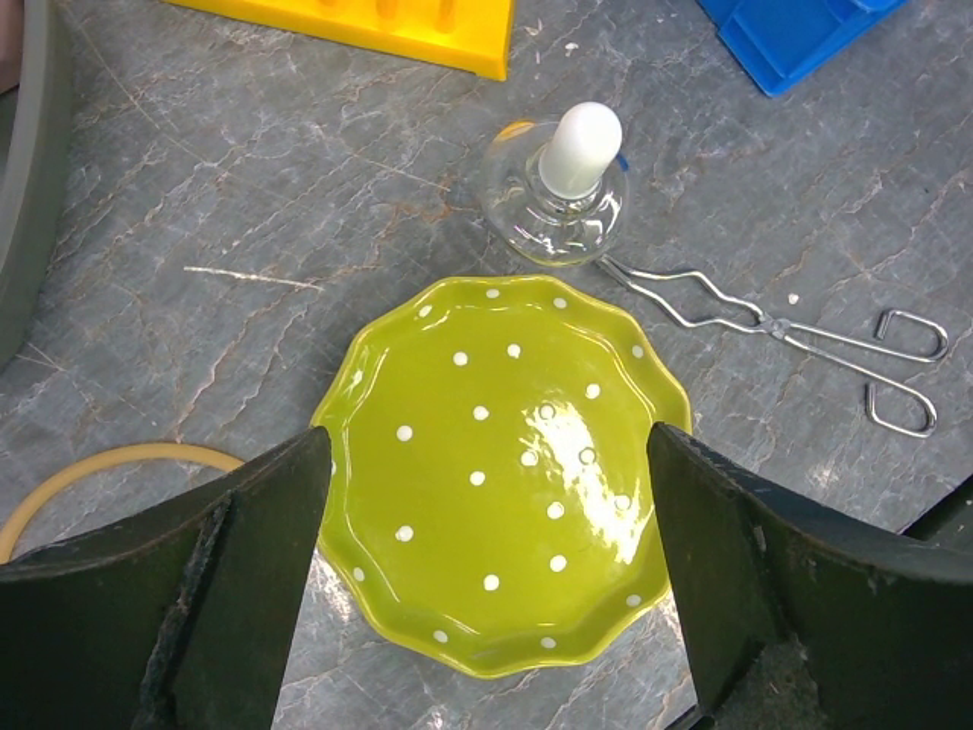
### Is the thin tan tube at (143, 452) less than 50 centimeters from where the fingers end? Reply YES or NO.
YES

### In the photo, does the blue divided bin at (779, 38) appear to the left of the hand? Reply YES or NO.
NO

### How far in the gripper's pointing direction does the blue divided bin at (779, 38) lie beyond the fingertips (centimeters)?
28.6 centimeters

